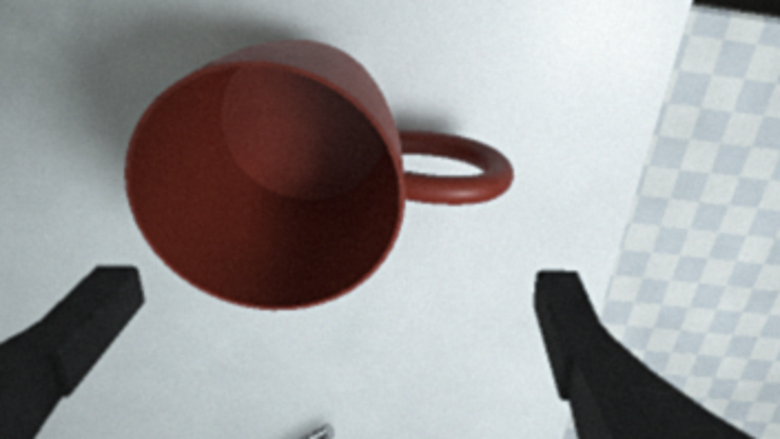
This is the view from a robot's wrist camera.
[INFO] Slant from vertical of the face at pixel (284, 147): 90 degrees
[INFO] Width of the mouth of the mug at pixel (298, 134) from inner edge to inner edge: 7.9 cm
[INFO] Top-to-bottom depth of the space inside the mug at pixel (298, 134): 6.8 cm
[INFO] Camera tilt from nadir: 28 degrees
